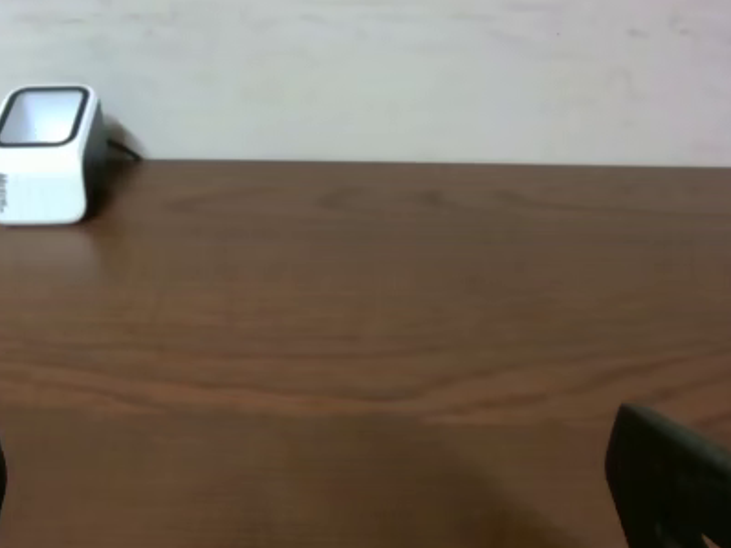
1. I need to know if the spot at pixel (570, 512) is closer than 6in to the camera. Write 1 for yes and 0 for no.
0
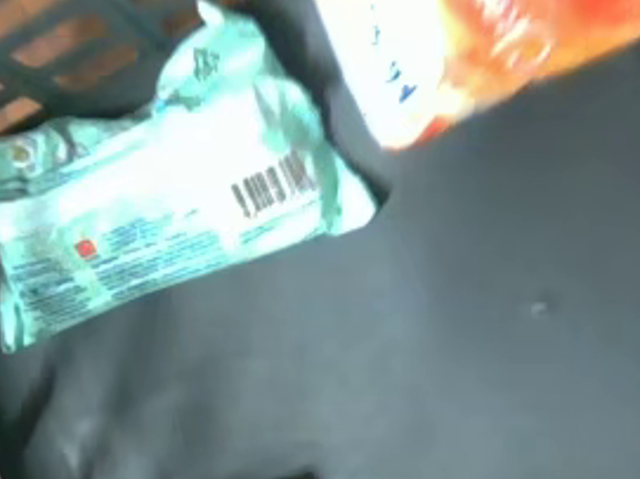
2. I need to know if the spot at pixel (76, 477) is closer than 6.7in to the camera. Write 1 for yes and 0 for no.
0
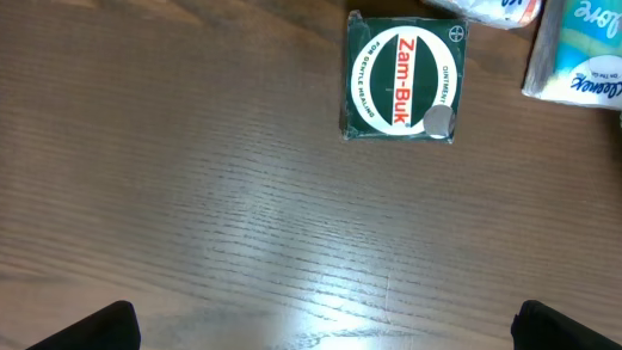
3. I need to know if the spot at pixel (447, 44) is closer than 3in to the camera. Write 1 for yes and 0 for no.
0
